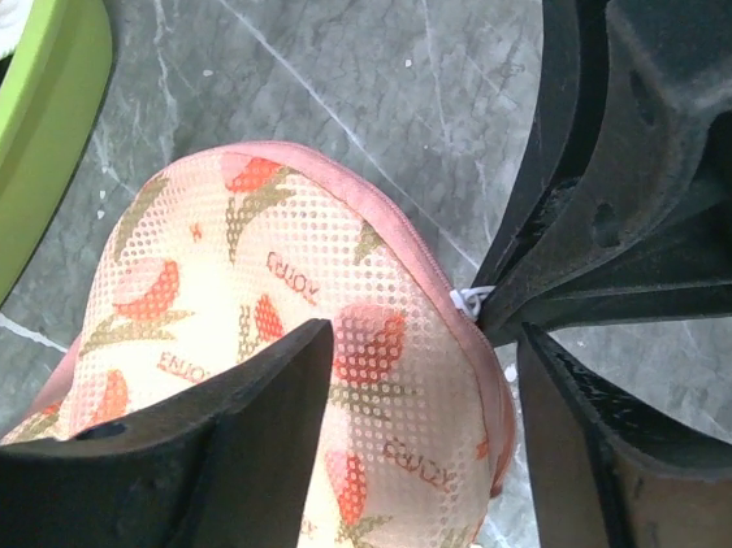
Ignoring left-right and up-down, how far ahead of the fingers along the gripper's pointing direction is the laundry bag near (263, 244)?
3.3 cm
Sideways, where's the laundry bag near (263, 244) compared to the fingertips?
5.0 cm left
